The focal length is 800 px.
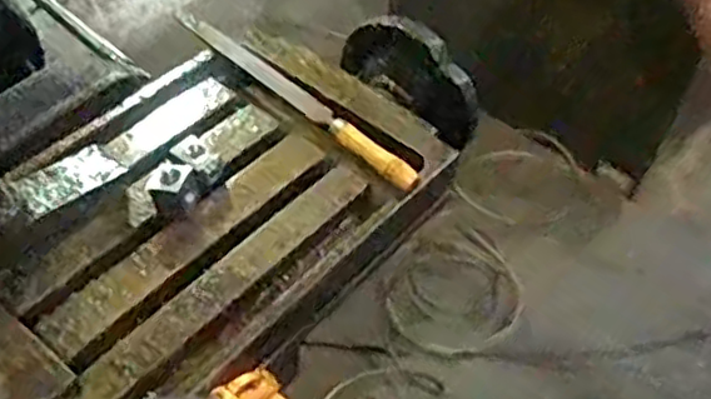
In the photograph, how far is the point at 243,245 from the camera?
1.819 ft

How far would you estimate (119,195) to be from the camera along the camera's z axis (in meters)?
0.574

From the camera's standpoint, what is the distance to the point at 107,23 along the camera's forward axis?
6.562 feet

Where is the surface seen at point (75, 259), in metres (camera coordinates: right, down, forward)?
(-0.193, 0.042, 0.543)

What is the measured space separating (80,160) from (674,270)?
1.456m

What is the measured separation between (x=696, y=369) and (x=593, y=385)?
20.8 centimetres

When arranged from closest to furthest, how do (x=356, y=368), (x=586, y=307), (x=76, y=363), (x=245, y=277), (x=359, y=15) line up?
(x=76, y=363)
(x=245, y=277)
(x=356, y=368)
(x=586, y=307)
(x=359, y=15)

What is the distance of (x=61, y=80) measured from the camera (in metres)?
0.632

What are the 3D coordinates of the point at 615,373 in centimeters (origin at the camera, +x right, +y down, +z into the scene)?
(49.2, 33.0, 153.1)

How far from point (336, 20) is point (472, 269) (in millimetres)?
860

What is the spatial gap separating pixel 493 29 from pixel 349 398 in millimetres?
981

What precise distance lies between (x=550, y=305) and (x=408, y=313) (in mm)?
288

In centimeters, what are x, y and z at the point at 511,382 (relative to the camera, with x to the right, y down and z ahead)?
(29.0, 34.0, 149.6)

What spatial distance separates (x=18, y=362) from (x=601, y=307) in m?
1.340

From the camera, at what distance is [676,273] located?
1.710 metres

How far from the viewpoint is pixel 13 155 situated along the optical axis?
1.945ft

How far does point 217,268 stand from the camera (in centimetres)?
54.5

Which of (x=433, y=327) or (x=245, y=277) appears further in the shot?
(x=433, y=327)

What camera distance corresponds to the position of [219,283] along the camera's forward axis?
54.0cm

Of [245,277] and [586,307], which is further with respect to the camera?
[586,307]

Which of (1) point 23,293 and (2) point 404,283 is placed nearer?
(1) point 23,293

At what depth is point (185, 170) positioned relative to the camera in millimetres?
568

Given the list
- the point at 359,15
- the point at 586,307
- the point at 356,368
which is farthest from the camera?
the point at 359,15
